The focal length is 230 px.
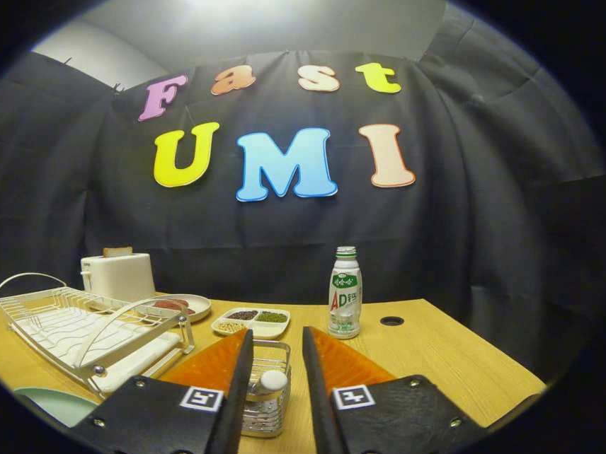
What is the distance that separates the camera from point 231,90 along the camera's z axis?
805 millimetres

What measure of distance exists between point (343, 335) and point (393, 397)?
0.35 m

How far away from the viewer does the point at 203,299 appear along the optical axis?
21.92 inches

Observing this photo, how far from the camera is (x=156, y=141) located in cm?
78.6

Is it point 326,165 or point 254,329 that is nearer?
point 254,329

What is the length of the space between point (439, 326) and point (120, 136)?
142.8 cm

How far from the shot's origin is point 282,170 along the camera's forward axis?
30.02 inches

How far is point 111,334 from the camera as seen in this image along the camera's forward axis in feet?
0.84

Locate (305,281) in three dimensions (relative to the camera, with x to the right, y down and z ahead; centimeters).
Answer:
(1.0, 19.9, 72.6)

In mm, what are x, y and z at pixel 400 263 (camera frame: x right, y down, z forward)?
(319, 131, 702)

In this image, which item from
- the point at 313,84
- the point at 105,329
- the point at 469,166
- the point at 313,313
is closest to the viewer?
the point at 105,329

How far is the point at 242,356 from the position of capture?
3.96 inches

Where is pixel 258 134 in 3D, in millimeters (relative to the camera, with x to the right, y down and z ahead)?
(-154, -394, 778)

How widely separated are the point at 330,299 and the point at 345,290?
0.04m

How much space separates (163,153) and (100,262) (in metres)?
0.59

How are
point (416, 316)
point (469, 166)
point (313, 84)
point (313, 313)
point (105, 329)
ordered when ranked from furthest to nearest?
point (313, 84)
point (469, 166)
point (313, 313)
point (416, 316)
point (105, 329)

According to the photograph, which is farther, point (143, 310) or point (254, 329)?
point (254, 329)

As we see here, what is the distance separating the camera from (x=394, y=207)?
0.73 m

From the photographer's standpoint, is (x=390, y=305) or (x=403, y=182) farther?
(x=403, y=182)

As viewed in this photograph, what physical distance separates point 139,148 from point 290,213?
30.04 inches

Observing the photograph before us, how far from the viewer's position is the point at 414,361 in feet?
0.85

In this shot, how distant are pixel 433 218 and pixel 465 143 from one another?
0.39 meters

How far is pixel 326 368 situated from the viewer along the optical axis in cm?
8.8
